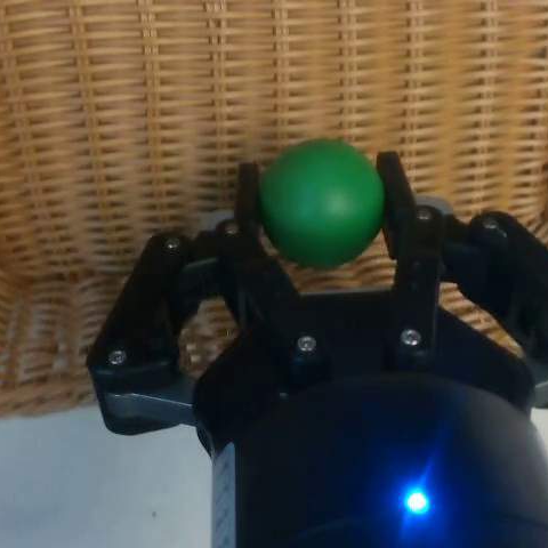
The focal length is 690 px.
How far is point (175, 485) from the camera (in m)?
0.373
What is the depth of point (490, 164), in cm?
29.7
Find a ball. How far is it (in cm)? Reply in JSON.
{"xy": [322, 203], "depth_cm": 20.3}
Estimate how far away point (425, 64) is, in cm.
27.5
